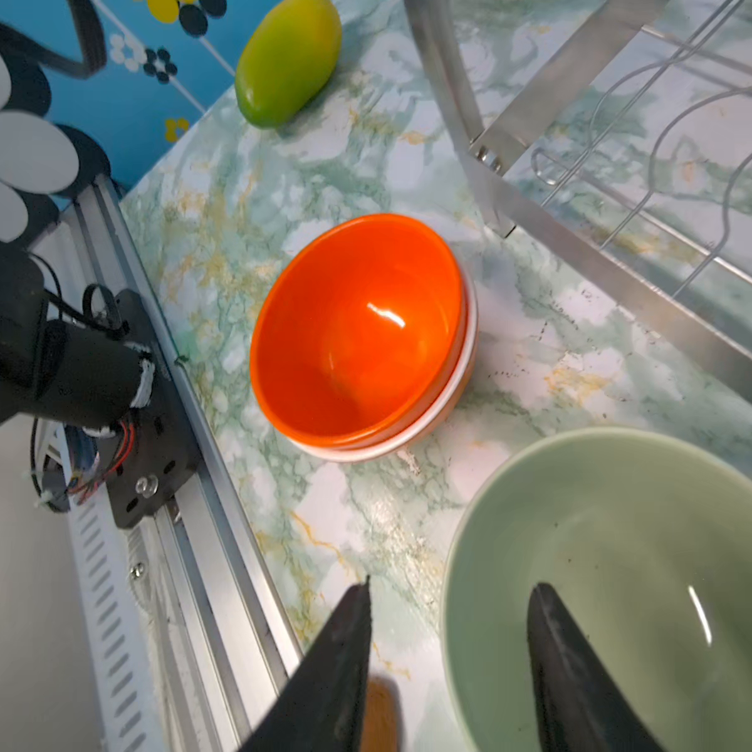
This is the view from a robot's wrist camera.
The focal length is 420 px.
1. Which way, left or right, should the yellow-green fruit located at (290, 56) be dragged across the image to reach the green bowl located at (704, 599)?
a: right
b: left
a
2. Is advancing the gripper 20 cm enough to take its fingertips past the yellow-green fruit located at (290, 56)?
a: Yes
b: No
b
3. Assuming the yellow-green fruit located at (290, 56) stays put, should the green bowl located at (704, 599) be carried down or up in the picture to reach it?
a: down
b: up
b
4. With respect to the yellow-green fruit located at (290, 56), where is the green bowl located at (704, 599) in depth from the camera: closer or farther?
a: closer
b: farther
a
